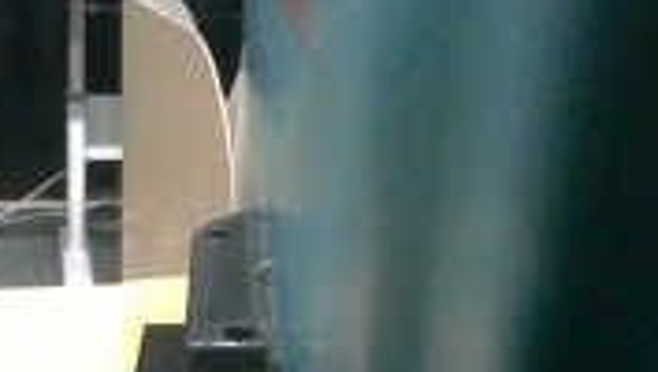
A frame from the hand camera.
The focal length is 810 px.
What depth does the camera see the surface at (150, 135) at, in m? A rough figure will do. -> about 0.22 meters
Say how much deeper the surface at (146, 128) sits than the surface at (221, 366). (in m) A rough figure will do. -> about 0.13 meters
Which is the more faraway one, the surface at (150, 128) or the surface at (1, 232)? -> the surface at (1, 232)
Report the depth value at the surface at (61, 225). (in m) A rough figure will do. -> about 1.92 meters
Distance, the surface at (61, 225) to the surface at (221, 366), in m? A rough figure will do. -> about 1.94 meters
